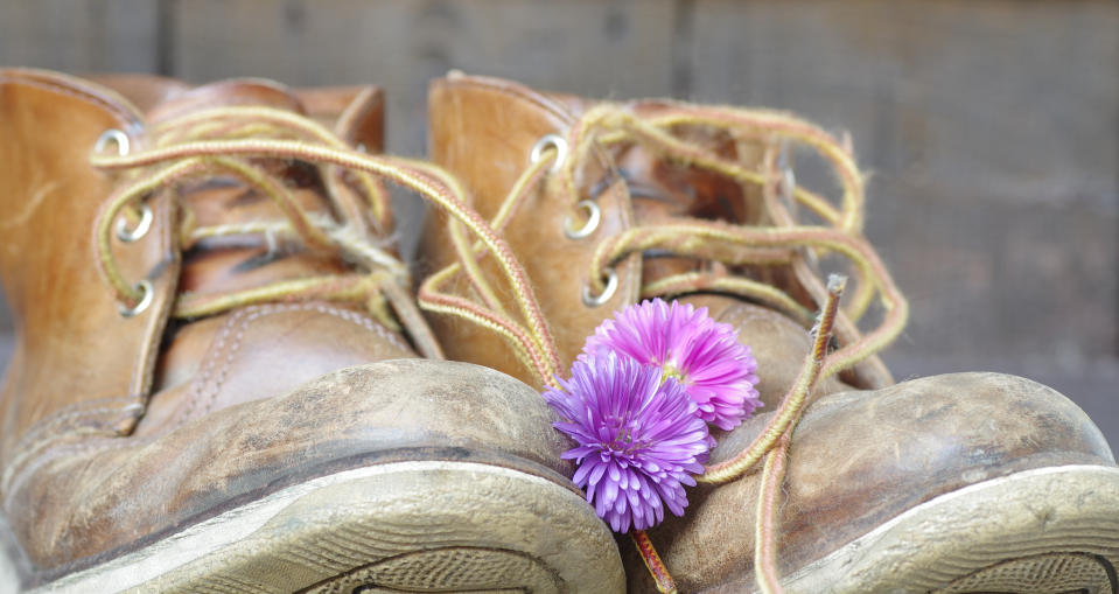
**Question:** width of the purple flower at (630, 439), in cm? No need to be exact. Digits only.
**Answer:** 4

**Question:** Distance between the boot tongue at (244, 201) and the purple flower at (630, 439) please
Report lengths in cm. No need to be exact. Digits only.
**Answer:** 14

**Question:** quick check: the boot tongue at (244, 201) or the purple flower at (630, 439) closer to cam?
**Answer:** purple flower

